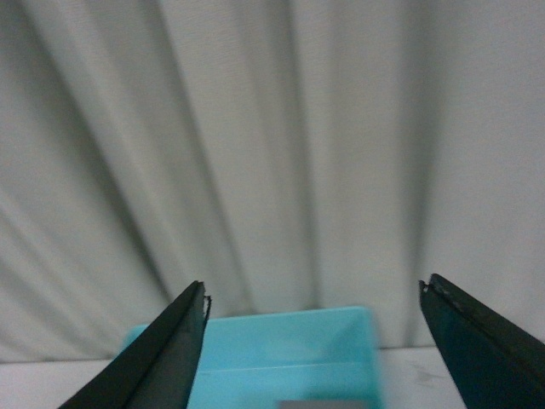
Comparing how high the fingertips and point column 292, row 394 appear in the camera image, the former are higher.
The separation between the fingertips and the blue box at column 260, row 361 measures 41 cm.
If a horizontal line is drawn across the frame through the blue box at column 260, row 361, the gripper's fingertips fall above it.
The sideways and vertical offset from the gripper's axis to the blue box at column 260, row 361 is 3 cm left and 35 cm down.
